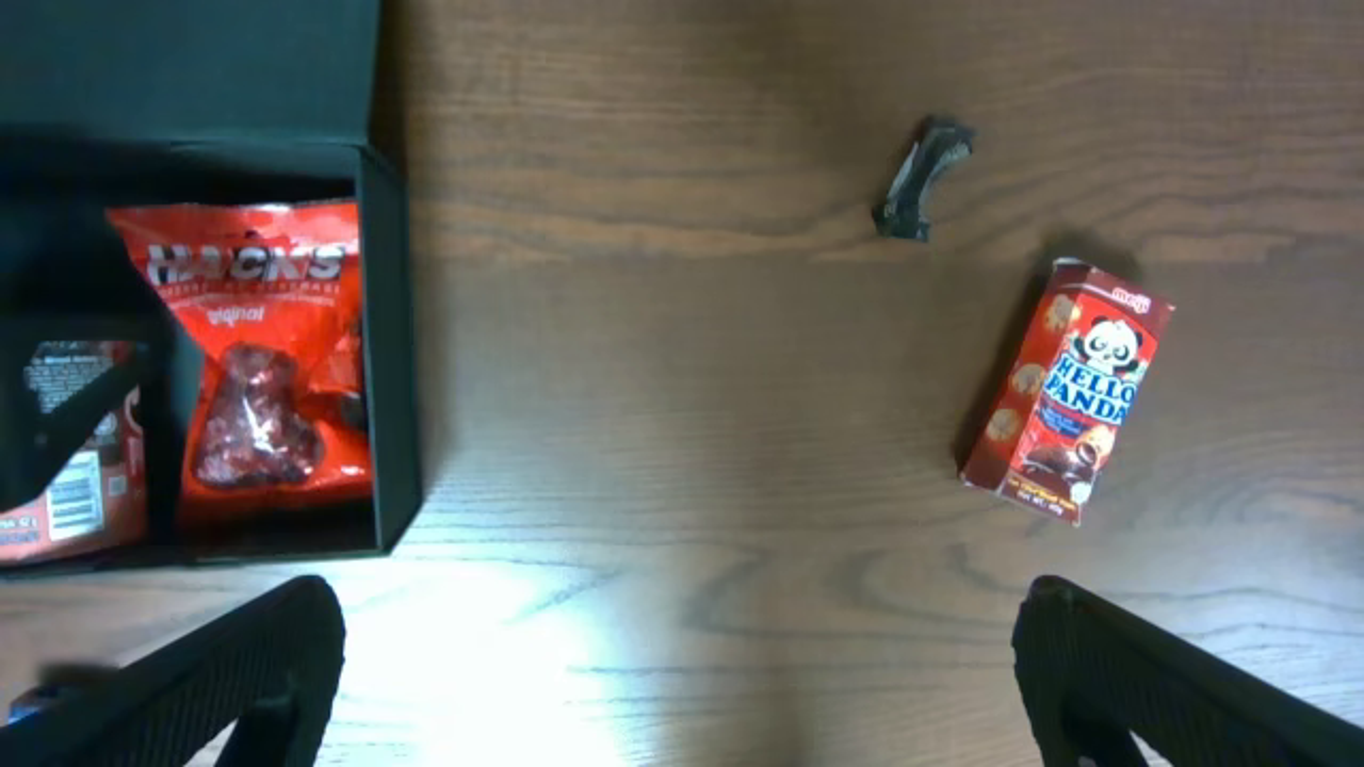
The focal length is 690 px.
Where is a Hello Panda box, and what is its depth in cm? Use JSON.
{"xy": [1062, 403], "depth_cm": 39.9}
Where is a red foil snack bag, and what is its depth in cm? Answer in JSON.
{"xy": [248, 267], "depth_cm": 32.0}
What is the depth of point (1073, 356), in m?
0.40
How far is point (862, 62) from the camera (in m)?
0.41
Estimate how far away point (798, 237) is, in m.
0.41
